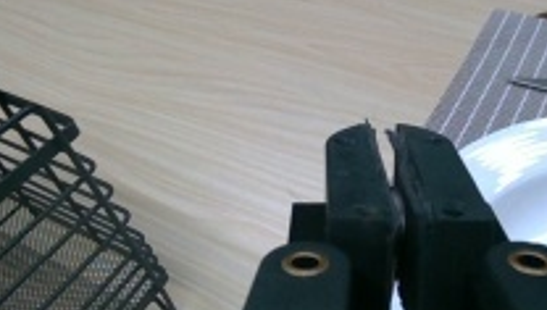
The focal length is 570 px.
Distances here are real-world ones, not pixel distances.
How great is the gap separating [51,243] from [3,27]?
0.288m

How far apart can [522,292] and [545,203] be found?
0.789 ft

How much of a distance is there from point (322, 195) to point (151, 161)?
120 mm

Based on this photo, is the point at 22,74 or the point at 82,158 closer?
the point at 82,158

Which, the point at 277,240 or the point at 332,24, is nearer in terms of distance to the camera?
the point at 277,240

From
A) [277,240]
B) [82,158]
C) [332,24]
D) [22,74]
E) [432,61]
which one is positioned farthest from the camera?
[22,74]

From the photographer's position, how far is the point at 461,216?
0.076 m

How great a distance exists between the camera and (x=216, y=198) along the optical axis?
35.0cm

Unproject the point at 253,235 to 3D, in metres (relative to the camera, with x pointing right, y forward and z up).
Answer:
(-0.010, 0.326, -0.045)

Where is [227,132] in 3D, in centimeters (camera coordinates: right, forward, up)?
(-3.0, 39.0, 1.5)

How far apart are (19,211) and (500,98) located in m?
0.315

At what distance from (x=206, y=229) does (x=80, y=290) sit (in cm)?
7.3

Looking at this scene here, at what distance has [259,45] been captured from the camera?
454 mm

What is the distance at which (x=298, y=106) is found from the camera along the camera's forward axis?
395 millimetres

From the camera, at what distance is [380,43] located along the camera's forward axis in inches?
16.80

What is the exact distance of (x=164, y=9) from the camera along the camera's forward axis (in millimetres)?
523

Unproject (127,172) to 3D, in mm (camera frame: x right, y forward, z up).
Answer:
(-93, 381, -11)

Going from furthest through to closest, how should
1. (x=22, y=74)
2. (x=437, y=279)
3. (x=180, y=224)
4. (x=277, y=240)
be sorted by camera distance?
1. (x=22, y=74)
2. (x=180, y=224)
3. (x=277, y=240)
4. (x=437, y=279)

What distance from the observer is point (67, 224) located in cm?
35.2

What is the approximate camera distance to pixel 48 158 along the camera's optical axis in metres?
0.208

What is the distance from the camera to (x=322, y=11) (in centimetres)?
47.2

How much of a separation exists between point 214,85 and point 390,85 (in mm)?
130

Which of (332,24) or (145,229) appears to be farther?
(332,24)
